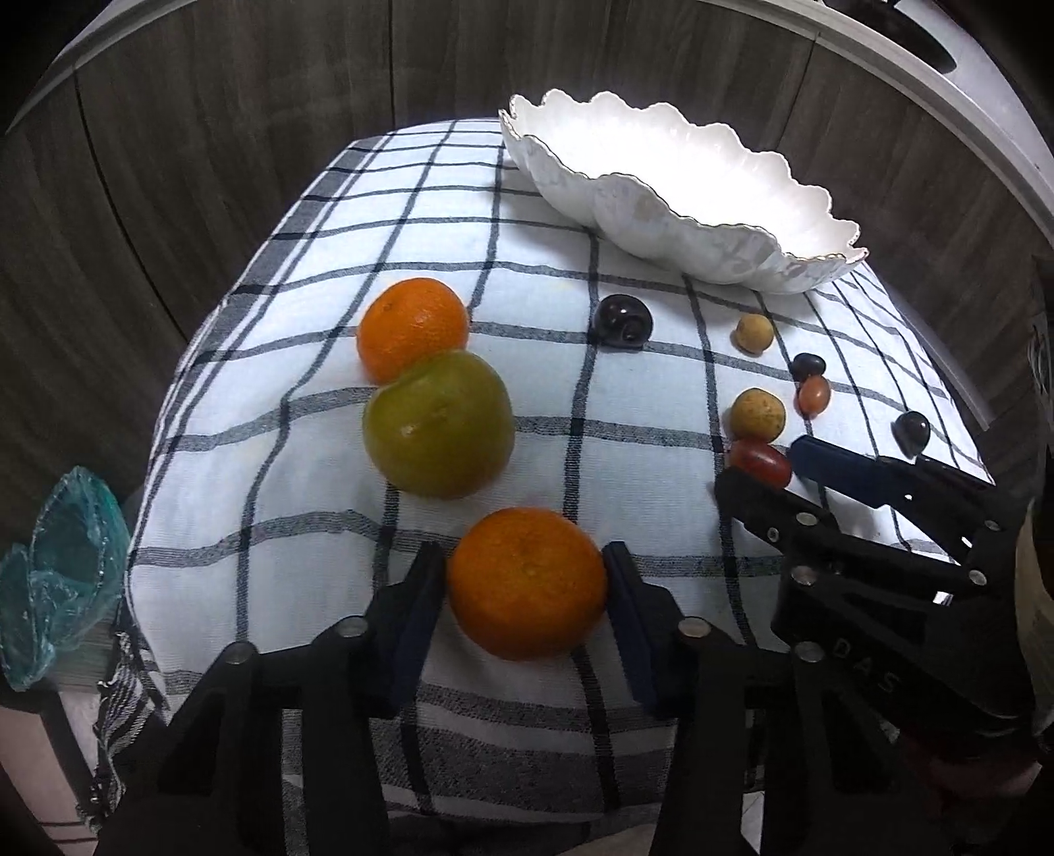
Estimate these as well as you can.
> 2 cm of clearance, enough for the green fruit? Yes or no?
no
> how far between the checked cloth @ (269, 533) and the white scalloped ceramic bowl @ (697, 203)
A string stretched from the checked cloth @ (269, 533) to the white scalloped ceramic bowl @ (697, 203) would measure 37.9 cm.
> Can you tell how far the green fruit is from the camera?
From where the picture was taken, the green fruit is about 10.6 cm away.
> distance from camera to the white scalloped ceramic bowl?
Seen from the camera, the white scalloped ceramic bowl lies at a depth of 28.1 cm.
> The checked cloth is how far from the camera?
The estimated depth of the checked cloth from the camera is 12.3 cm.
